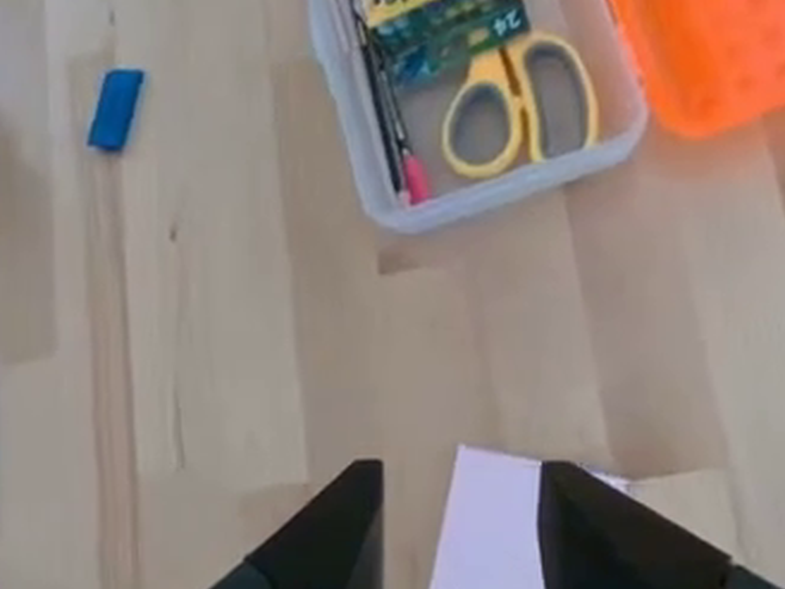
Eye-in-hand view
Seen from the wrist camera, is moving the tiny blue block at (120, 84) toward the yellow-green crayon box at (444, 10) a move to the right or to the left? Right
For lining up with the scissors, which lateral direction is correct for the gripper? Right
